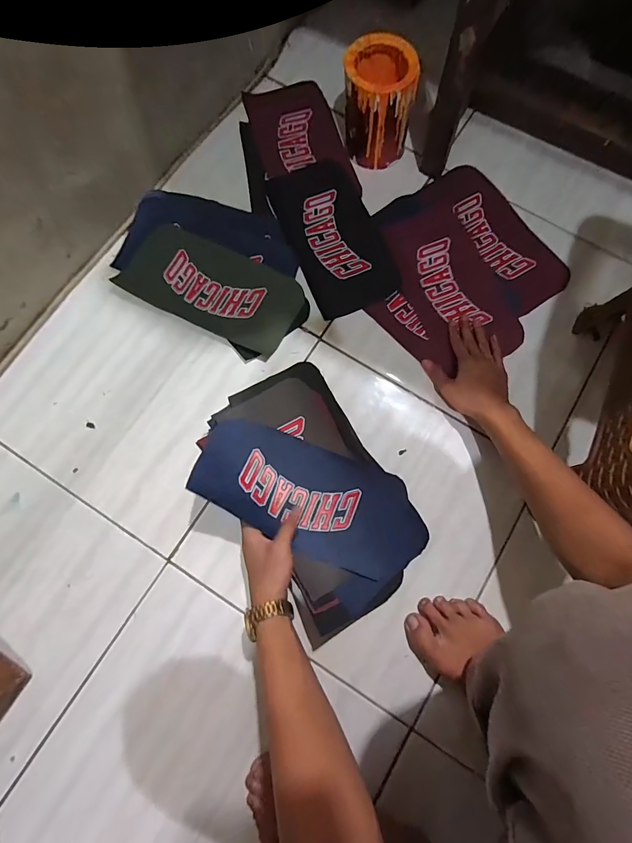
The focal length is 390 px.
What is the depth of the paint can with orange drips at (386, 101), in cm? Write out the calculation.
Opposite edges: (380, 32), (380, 170)
Real size ≈ 22.6 cm
Size in the image = 170 − 32 = 138 px
Distance from the camera = focal length × real size / size in the image = 390 × 22.6 / 138 = 63.9 cm
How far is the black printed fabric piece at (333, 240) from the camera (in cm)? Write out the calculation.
Opposite edges: (299, 169), (365, 308)
Real size ≈ 26.4 cm
Size in the image = √((365 − 299)² + (308 − 169)²) = 154 px
Distance from the camera = focal length × real size / size in the image = 390 × 26.4 / 154 = 66.9 cm
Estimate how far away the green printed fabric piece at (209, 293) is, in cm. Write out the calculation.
Opposite edges: (142, 245), (293, 330)
Real size ≈ 28.5 cm
Size in the image = √((293 − 142)² + (330 − 245)²) = 173 px
Distance from the camera = focal length × real size / size in the image = 390 × 28.5 / 173 = 64.2 cm
